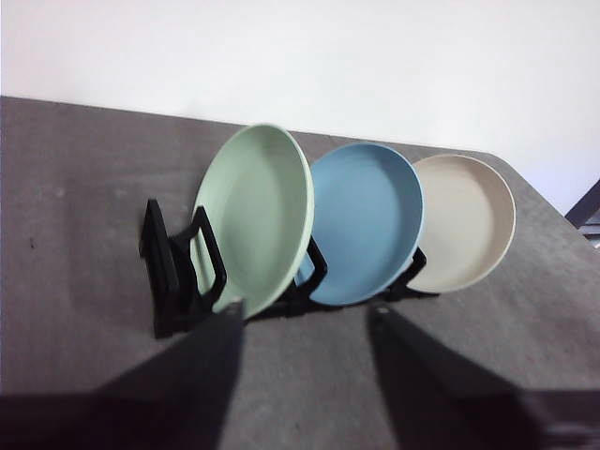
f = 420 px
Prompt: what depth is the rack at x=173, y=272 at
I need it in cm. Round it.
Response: 40 cm

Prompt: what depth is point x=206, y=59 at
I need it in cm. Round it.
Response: 67 cm

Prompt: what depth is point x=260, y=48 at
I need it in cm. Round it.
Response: 69 cm

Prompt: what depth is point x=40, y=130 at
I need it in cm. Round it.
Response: 58 cm

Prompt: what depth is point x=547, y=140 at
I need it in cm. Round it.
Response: 120 cm

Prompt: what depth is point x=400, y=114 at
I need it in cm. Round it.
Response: 91 cm

